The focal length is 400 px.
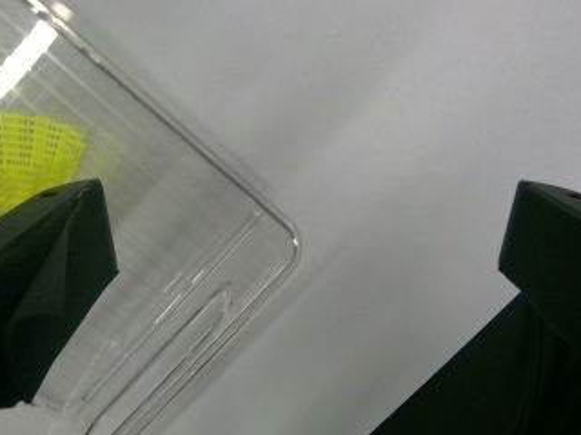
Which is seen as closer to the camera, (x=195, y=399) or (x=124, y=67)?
(x=124, y=67)

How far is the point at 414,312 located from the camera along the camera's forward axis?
0.693 feet

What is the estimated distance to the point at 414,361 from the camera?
8.62 inches

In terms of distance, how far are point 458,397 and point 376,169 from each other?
0.148 metres

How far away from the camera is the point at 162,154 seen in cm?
17.2

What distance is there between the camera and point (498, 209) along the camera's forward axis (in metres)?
0.203

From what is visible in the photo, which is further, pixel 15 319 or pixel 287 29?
pixel 287 29

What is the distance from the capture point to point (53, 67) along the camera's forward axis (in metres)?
0.158

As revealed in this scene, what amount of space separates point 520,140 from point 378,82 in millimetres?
80

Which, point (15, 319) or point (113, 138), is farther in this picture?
point (113, 138)

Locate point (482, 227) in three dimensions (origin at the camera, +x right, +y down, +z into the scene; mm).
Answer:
(100, 5, 205)

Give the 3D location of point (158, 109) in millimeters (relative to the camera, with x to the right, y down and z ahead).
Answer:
(-56, -46, 167)

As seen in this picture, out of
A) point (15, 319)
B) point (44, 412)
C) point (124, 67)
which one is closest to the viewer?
point (15, 319)

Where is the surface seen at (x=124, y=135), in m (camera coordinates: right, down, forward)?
(-0.071, -0.035, 0.168)

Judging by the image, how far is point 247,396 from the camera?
208 mm

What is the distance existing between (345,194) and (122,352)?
5.24 inches

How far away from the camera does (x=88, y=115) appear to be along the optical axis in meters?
0.164

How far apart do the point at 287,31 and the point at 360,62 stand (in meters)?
0.035

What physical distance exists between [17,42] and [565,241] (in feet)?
0.633

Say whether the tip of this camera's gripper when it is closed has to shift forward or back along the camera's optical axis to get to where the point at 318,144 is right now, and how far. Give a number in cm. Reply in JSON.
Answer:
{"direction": "forward", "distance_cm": 7.4}

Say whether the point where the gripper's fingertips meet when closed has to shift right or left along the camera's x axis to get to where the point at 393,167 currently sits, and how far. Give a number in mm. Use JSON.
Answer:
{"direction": "right", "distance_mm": 44}

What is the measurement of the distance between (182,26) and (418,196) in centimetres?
13.2

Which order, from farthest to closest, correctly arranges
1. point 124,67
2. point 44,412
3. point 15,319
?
1. point 44,412
2. point 124,67
3. point 15,319

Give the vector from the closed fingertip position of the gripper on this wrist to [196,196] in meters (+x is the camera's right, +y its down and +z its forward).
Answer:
(-0.047, -0.005, 0.071)

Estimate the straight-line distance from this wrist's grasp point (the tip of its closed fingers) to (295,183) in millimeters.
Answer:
77

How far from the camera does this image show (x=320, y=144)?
7.15 inches

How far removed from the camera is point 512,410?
239mm
